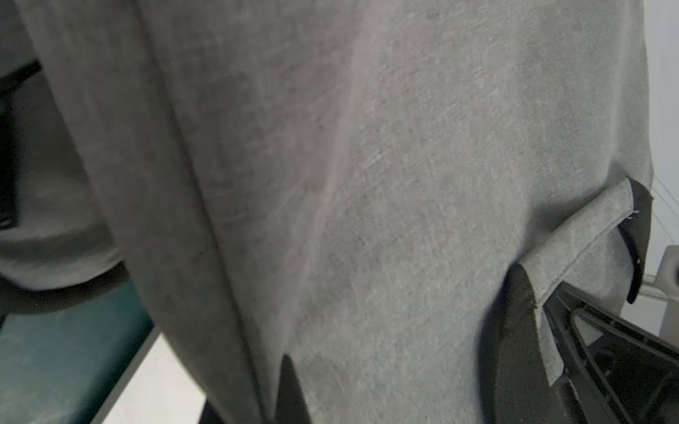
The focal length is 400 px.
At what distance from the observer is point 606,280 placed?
0.274 m

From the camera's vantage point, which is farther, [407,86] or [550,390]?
[550,390]

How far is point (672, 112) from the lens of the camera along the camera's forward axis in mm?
531

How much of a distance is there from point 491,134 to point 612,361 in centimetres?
14.9

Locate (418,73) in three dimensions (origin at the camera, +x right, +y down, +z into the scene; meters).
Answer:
(0.022, -0.039, 0.123)

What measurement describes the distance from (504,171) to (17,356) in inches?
8.71

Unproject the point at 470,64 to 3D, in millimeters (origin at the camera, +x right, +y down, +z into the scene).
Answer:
(41, -46, 142)

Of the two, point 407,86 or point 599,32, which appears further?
point 599,32

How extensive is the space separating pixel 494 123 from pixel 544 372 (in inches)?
4.38

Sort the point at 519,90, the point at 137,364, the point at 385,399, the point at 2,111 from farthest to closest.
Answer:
1. the point at 137,364
2. the point at 519,90
3. the point at 385,399
4. the point at 2,111

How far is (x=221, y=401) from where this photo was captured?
0.079 meters

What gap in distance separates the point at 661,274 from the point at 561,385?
91 mm

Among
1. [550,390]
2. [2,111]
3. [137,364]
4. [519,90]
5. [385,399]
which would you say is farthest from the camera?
[550,390]

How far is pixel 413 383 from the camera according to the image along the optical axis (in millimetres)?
151

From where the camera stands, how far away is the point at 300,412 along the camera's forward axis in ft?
0.270

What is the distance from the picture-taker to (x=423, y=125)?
12.9cm

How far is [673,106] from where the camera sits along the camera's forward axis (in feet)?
1.711

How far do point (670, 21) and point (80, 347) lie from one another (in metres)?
0.535

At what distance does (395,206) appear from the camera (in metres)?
0.128

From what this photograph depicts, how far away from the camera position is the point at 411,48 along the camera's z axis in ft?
0.391

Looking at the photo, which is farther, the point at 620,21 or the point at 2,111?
the point at 620,21

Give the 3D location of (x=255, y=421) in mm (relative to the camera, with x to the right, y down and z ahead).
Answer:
(-17, 37, 79)

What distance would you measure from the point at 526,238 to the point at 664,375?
10.5 centimetres
